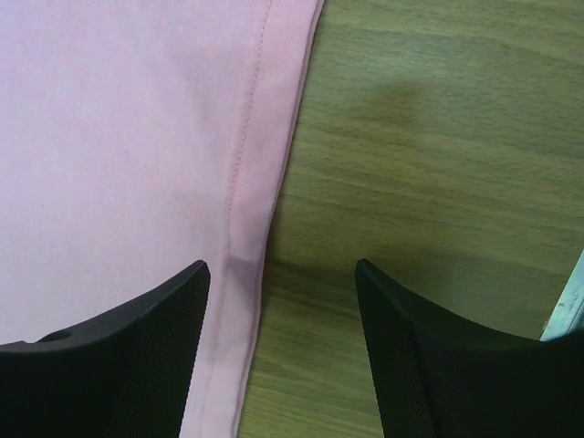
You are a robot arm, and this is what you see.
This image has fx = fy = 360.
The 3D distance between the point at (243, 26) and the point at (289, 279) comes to 104 mm.
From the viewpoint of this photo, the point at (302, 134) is 143 mm away.
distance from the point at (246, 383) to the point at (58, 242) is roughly 121 mm
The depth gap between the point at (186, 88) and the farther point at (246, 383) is 37 mm.
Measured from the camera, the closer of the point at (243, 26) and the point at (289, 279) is the point at (243, 26).
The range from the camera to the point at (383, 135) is 137 mm.
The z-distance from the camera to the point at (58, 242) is 184 mm.
